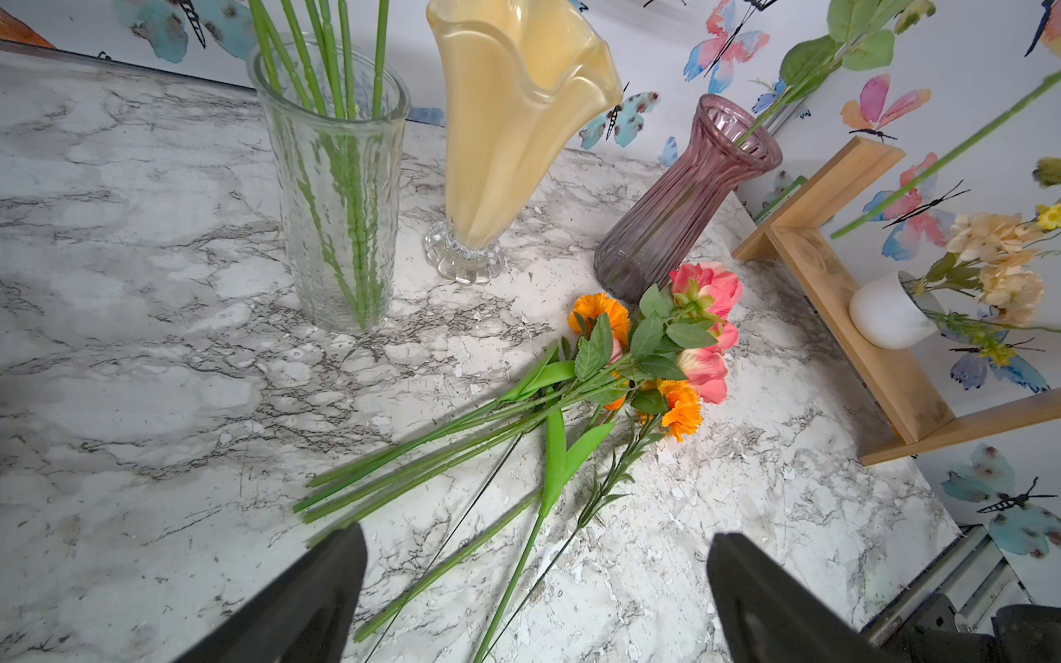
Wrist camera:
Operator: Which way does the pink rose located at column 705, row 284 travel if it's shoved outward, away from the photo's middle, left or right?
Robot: right
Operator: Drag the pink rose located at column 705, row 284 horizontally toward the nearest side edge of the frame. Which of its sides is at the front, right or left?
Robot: right
